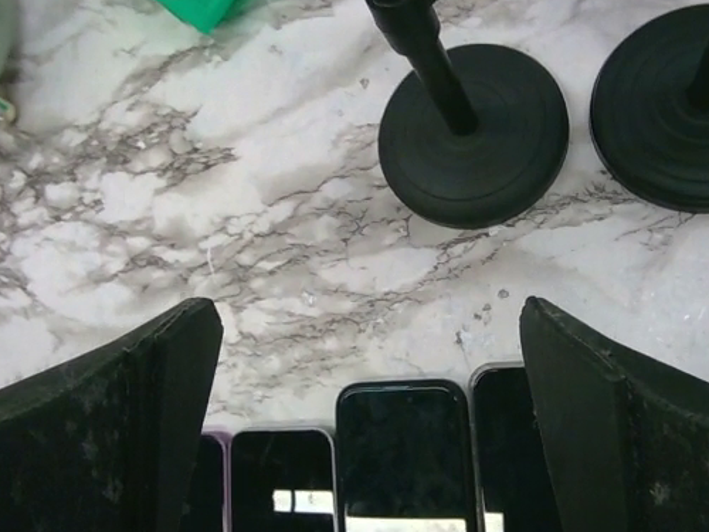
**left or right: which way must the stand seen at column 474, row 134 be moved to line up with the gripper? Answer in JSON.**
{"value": "left"}

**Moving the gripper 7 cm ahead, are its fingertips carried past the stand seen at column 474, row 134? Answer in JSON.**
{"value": false}

